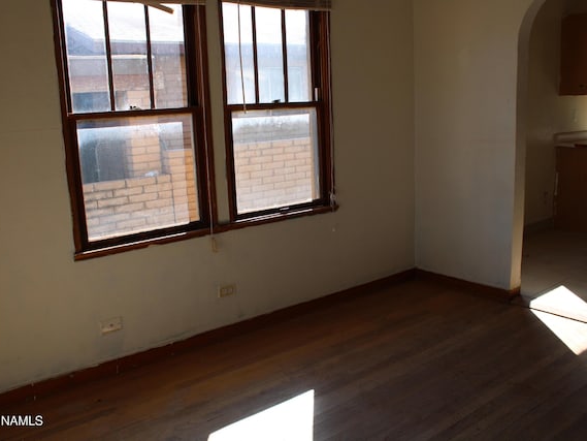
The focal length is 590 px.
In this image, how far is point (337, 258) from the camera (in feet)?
15.0

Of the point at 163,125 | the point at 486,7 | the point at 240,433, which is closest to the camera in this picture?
the point at 240,433

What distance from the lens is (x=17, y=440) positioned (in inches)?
113

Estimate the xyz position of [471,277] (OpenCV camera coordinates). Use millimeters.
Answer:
(1431, 455, 4700)

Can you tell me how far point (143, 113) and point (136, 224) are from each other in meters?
0.67

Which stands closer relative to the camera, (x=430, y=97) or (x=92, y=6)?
(x=92, y=6)

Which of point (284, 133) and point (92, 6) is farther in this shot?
point (284, 133)

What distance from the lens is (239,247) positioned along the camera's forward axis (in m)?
3.95

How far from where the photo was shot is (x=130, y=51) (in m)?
3.35

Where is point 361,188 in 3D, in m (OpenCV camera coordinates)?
(0.54, -0.25, 4.62)

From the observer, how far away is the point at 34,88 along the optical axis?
306 centimetres

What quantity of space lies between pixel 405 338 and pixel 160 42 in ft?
7.96

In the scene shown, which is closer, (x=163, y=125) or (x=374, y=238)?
(x=163, y=125)

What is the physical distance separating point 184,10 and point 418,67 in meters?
2.12

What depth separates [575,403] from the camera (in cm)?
300

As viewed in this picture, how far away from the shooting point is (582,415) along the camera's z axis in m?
2.89

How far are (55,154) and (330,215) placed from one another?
2.05m

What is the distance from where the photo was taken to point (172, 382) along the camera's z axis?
3382 mm

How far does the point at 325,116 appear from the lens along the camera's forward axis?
432cm

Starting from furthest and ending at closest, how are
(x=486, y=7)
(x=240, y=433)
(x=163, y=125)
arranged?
(x=486, y=7)
(x=163, y=125)
(x=240, y=433)

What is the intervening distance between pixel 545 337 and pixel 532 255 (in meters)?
1.94

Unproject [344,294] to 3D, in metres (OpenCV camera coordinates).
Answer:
(0.40, 0.59, 4.63)

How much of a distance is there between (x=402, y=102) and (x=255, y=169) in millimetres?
1526
